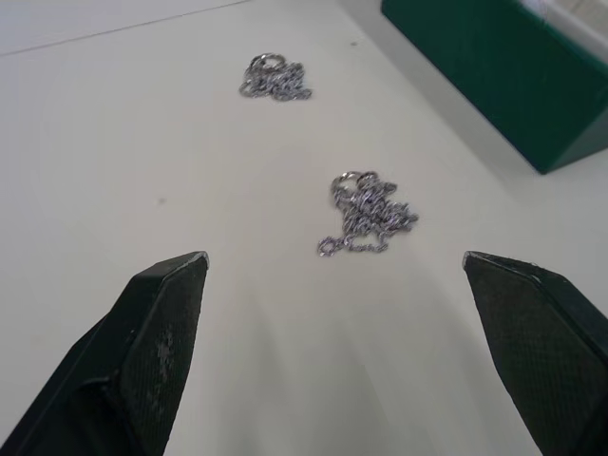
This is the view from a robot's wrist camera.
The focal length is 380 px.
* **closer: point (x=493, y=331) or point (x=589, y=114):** Point (x=493, y=331)
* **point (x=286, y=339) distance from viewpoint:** 150 mm
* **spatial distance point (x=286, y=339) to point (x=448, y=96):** 174 mm
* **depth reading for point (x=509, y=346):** 80 mm
